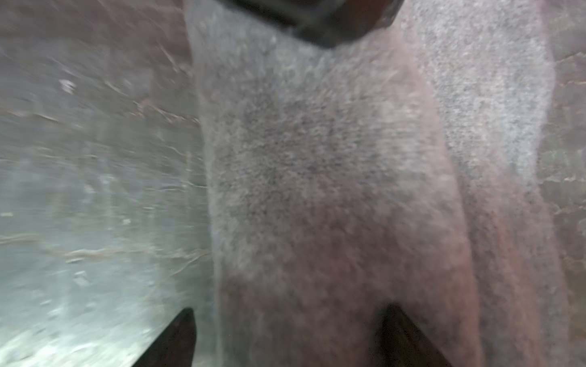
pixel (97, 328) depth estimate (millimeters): 122
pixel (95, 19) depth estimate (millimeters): 130
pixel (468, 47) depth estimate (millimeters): 163
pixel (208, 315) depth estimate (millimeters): 136
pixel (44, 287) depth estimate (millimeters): 117
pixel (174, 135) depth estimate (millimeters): 137
